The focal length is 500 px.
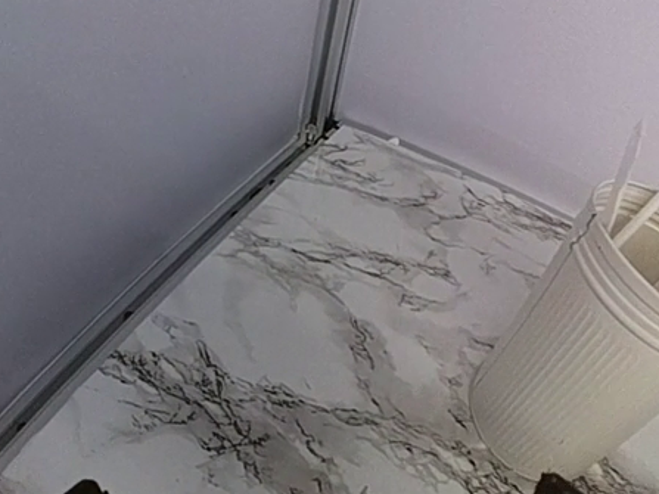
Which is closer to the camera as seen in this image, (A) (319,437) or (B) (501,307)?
(A) (319,437)

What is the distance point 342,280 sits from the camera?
0.362m

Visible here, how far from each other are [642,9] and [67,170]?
0.492 m

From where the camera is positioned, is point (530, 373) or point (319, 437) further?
point (319, 437)

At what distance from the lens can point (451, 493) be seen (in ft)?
0.835

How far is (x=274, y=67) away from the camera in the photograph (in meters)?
0.459

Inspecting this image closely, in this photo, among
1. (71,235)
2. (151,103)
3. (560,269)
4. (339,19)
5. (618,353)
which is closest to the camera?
(618,353)

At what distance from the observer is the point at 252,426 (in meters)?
0.267

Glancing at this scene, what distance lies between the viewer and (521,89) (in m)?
0.467

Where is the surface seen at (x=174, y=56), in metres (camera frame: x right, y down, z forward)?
(-0.106, -0.132, 0.317)

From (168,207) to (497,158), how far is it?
348 mm

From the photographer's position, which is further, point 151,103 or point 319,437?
point 151,103

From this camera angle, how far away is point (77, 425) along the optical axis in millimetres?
244

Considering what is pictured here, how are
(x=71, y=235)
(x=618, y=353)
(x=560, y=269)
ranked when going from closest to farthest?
1. (x=618, y=353)
2. (x=560, y=269)
3. (x=71, y=235)

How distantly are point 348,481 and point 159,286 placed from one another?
8.70 inches

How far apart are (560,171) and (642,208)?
0.271 metres

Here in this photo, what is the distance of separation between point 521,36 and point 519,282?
0.794 ft

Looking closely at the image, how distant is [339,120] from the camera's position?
0.582m

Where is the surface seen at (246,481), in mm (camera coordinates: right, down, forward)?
(-43, 125, 243)

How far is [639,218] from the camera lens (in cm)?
24.1

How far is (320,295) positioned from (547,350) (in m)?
0.167

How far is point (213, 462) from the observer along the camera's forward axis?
247 millimetres

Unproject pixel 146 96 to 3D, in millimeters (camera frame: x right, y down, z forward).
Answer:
(-122, -101, 308)
